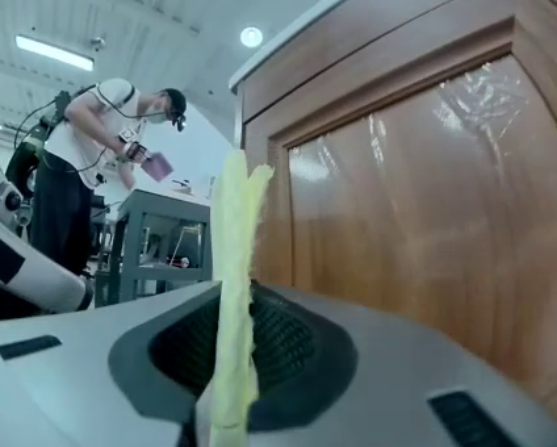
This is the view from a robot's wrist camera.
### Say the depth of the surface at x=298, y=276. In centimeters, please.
I'd estimate 13.5 cm.

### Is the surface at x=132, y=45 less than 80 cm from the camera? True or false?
false

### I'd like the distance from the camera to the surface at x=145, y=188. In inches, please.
25.8 in or so.

